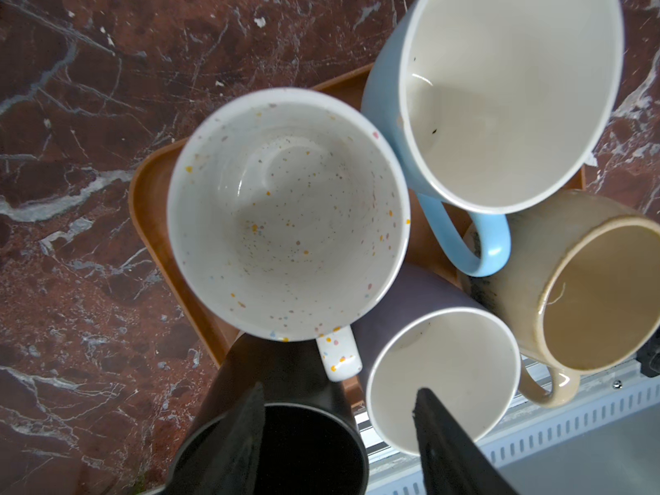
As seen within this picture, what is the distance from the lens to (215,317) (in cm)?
20.9

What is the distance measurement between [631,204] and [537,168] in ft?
0.72

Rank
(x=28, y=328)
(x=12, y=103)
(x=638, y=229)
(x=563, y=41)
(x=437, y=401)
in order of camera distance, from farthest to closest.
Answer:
(x=28, y=328) → (x=12, y=103) → (x=638, y=229) → (x=563, y=41) → (x=437, y=401)

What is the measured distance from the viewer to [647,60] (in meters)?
0.20

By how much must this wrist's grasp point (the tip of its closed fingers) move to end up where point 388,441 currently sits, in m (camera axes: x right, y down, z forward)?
(0.030, 0.047, 0.055)

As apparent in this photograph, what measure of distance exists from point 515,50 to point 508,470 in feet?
1.21

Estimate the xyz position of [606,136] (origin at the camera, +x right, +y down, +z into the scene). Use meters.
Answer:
(0.223, -0.084, 0.216)

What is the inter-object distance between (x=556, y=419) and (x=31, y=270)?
18.70 inches

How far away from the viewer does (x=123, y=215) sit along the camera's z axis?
188 mm

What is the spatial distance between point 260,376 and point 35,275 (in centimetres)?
17.9

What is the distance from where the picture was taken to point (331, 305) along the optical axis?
129 mm

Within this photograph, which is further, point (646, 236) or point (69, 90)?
point (69, 90)

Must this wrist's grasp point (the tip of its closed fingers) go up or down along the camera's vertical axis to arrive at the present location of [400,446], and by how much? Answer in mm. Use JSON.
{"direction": "down", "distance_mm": 52}

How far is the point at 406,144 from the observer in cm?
9.5

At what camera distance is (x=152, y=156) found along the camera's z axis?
16.7 cm

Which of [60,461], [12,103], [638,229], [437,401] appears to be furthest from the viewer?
[60,461]

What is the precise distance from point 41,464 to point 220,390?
0.732 feet

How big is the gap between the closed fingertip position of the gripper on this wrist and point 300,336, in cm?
3.1

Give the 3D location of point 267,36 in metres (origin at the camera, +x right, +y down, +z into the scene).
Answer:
(-0.038, -0.121, 0.172)

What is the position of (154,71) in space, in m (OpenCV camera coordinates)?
(-0.105, -0.098, 0.170)

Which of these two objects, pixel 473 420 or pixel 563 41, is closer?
pixel 563 41

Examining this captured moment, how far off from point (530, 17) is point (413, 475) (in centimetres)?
35.1

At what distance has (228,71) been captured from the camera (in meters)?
0.17

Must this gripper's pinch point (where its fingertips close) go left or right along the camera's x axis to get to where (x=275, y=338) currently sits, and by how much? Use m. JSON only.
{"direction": "left", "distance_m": 0.025}

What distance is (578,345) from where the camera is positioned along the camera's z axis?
0.16m

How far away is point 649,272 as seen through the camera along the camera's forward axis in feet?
0.49
